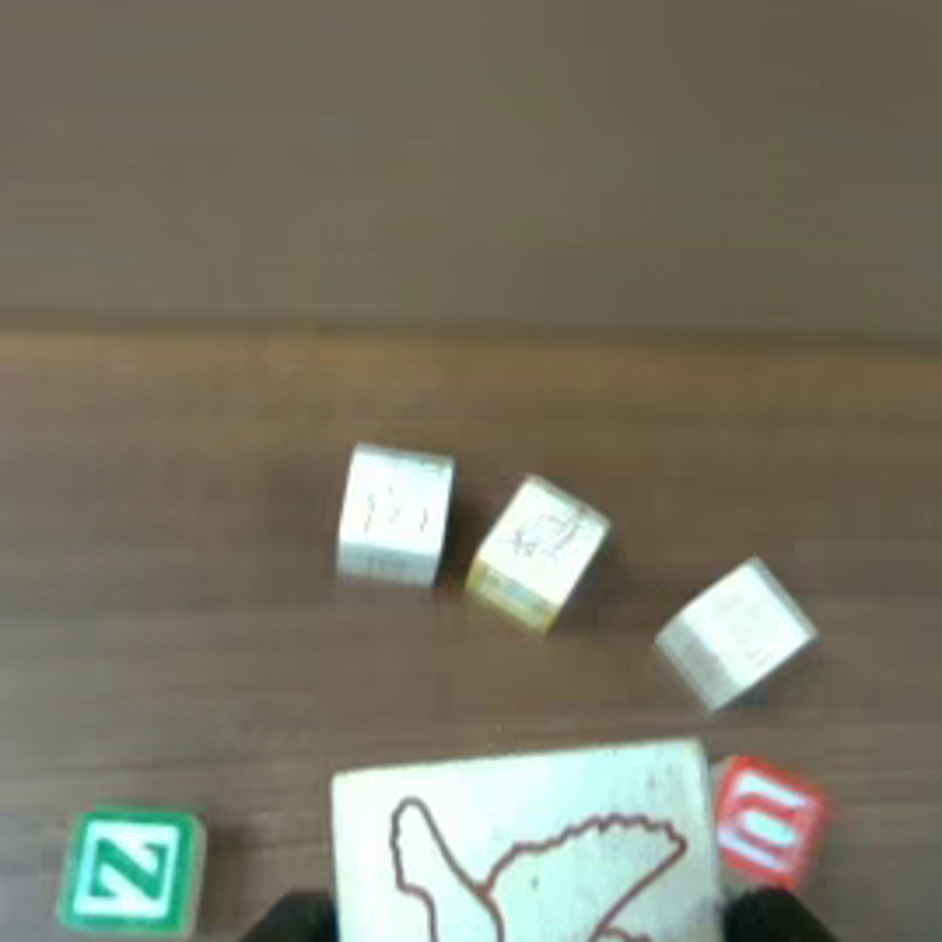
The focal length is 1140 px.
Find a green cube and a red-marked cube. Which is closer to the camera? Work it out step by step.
Green cube: pixel (134, 845), depth ≈ 29.3 cm
Red-marked cube: pixel (772, 810), depth ≈ 32.3 cm
Compare the depths: 29.3 < 32.3
Closer: green cube
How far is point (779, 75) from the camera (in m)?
0.297
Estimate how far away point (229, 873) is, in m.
0.323
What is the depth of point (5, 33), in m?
0.265
